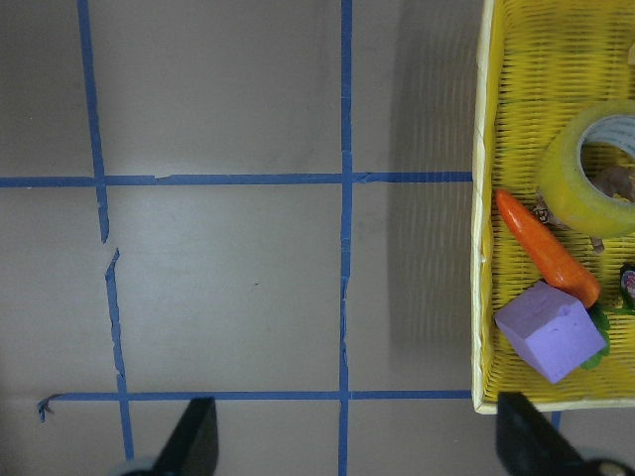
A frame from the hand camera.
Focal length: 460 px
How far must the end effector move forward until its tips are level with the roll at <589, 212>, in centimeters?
About 22.2 cm
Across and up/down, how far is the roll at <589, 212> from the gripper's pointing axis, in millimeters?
205 mm to the right and 57 mm up
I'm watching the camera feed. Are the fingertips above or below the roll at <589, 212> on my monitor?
Below
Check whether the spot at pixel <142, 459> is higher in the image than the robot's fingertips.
No
